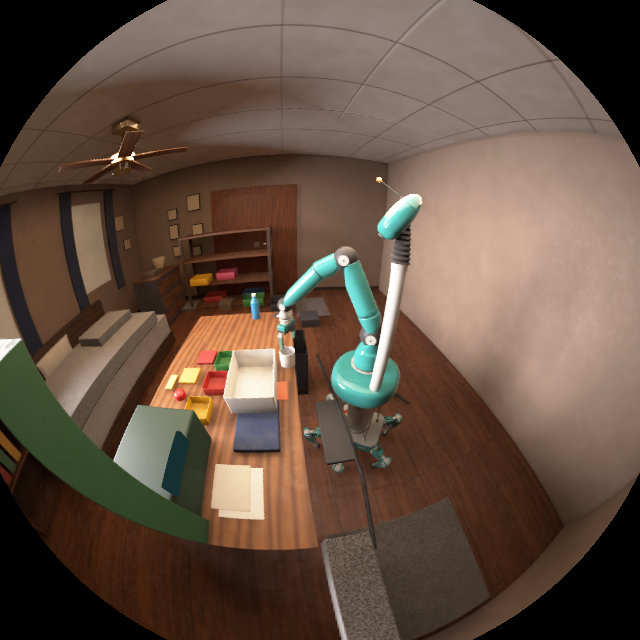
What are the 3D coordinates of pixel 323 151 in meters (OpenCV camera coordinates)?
(0.059, -2.858, 2.837)

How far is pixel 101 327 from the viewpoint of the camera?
1.46 metres

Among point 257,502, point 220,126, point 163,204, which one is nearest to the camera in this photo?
point 257,502

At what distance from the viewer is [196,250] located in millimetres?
3479

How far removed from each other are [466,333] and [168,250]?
5.15m

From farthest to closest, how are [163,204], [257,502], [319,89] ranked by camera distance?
[163,204] → [319,89] → [257,502]

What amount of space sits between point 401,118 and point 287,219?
8.589 feet

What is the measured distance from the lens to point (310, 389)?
78.88 inches

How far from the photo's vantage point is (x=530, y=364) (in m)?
1.17

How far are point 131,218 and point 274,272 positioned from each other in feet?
11.06

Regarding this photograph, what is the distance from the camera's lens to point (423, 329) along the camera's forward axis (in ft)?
9.65

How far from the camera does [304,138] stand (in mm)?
2207

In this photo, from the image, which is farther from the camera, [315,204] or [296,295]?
[315,204]

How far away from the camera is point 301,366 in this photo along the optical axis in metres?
1.76

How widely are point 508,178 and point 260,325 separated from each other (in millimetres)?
2638

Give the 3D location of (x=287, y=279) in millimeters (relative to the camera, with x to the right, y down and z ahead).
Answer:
(-637, -794, 4104)

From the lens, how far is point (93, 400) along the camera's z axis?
0.90 m

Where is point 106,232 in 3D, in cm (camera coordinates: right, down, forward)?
(-368.3, -151.0, 212.5)

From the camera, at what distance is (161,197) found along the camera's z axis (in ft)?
9.32

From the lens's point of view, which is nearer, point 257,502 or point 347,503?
point 257,502

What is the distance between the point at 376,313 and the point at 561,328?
1594 mm

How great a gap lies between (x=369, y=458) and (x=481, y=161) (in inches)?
117.87
